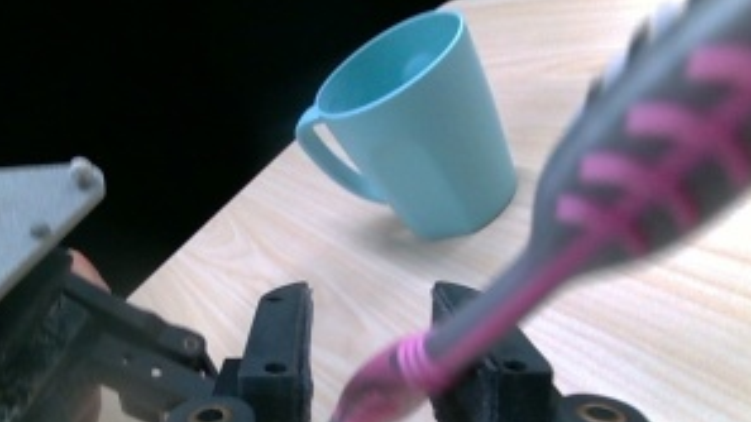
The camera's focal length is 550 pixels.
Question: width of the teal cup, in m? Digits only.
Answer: 0.111

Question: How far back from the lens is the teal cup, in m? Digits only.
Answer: 0.259

